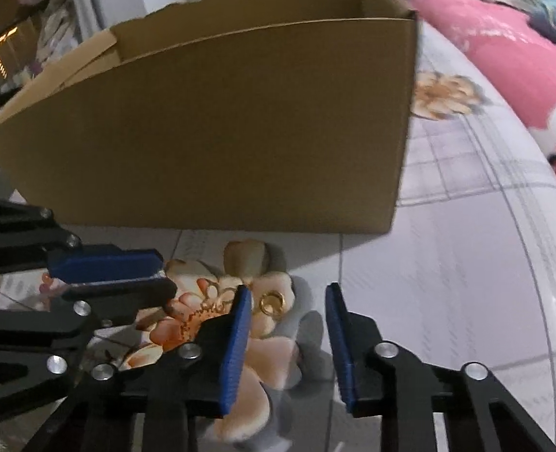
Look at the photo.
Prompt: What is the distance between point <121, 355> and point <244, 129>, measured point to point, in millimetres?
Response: My estimate is 133 millimetres.

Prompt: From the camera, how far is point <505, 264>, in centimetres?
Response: Looks like 11.2 centimetres.

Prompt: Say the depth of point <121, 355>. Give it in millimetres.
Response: Close to 137 millimetres.

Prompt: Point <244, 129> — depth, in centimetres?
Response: Estimated at 11.1 centimetres.

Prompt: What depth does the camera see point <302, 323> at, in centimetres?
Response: Looks like 13.4 centimetres.

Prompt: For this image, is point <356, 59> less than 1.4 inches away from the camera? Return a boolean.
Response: false

